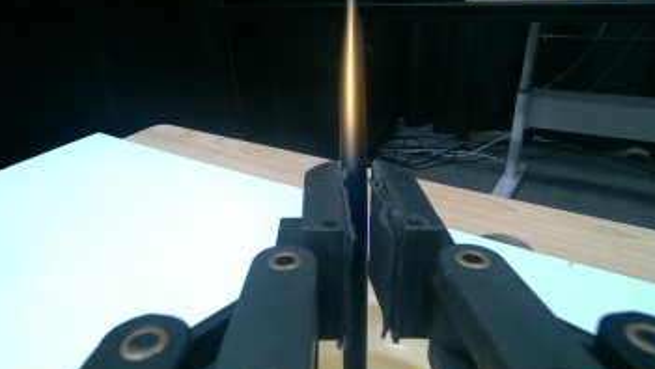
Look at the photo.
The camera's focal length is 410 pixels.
What's the camera depth reading for the surface at (471,135)?
About 2.03 m.
which one closer to camera, the surface at (58,284) or the surface at (215,51)?
The surface at (58,284).
Camera distance of the surface at (620,276)?
About 0.28 m.
Is the surface at (467,41) nearer to the camera than the surface at (551,23), or the other way round?
The surface at (551,23).
distance camera the surface at (605,60)
About 1.44 m.
How far is the surface at (467,41) located from the surface at (620,276)?
About 1.74 m.
